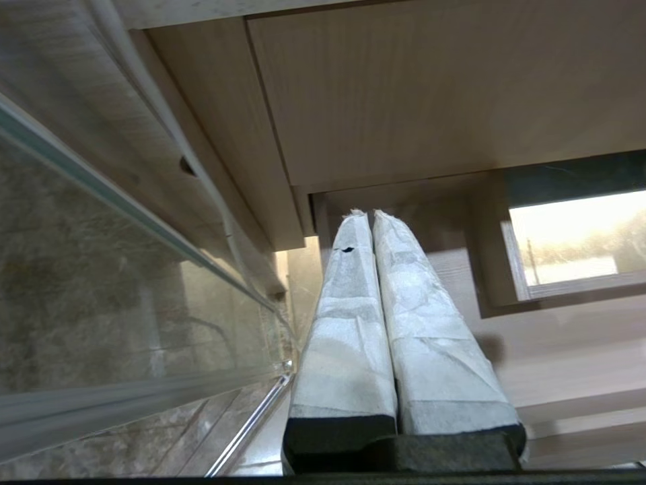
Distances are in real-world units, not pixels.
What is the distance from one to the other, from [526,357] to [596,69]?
48.7 cm

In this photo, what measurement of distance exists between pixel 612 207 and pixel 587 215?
0.050 m

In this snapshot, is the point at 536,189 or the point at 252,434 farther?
the point at 252,434

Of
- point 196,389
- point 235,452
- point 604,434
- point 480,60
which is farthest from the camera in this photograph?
point 235,452

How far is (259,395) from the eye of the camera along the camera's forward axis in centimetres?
90.9

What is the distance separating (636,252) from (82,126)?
2.831ft

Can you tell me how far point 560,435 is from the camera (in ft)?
1.842

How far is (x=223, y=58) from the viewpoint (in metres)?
0.295

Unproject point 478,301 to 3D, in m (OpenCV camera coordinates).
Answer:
(0.259, 0.100, 0.727)

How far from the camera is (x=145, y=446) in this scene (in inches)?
35.09

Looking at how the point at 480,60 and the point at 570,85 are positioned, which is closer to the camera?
the point at 480,60

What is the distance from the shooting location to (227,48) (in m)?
0.286

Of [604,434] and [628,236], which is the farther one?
[628,236]

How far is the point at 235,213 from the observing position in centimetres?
47.5

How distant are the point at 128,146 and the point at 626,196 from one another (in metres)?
0.858

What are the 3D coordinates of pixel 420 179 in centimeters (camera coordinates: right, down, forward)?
(14.2, -9.1, 64.1)

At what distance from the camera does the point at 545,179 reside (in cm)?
81.8

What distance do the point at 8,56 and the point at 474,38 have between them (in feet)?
0.903

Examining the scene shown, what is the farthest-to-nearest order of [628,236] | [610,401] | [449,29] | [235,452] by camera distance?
[235,452]
[628,236]
[610,401]
[449,29]

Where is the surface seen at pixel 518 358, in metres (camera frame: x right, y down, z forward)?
(0.317, 0.191, 0.703)

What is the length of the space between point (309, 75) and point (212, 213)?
18.6 centimetres

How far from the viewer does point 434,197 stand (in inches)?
28.98

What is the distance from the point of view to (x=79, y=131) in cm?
26.8
